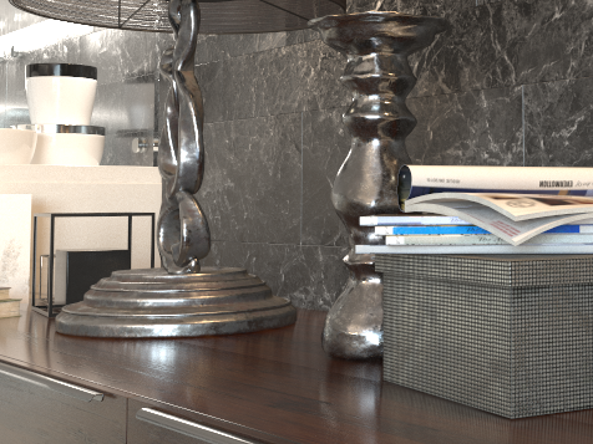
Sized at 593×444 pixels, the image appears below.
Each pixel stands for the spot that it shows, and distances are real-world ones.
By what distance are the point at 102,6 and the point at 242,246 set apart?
0.62 meters

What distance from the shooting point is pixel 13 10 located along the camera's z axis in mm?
3339

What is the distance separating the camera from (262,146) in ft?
8.14

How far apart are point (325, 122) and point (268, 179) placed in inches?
10.0

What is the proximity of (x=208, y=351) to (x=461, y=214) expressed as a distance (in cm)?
59

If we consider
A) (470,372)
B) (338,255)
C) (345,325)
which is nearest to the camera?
(470,372)

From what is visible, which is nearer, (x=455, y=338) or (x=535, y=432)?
(x=535, y=432)

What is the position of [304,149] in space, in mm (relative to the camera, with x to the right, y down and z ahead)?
(18, -151, 2331)

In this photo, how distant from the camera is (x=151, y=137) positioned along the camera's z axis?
291 cm

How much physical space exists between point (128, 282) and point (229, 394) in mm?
692

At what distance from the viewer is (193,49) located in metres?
2.04

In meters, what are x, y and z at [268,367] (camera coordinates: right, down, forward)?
(-0.03, 0.19, 1.51)

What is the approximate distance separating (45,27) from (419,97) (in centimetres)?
189

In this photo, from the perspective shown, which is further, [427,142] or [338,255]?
[338,255]

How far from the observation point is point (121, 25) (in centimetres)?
230

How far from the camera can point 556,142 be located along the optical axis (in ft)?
5.56

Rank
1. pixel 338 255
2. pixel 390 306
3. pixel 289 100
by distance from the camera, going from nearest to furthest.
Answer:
pixel 390 306 → pixel 338 255 → pixel 289 100

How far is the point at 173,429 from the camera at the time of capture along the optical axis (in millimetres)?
1181

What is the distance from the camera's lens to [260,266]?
8.16 feet

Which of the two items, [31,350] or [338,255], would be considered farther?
[338,255]

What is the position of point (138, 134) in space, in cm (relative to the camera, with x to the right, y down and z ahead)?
(-40, -23, 297)

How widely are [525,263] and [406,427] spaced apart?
0.20 metres

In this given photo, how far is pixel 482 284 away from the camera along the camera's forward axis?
114 cm
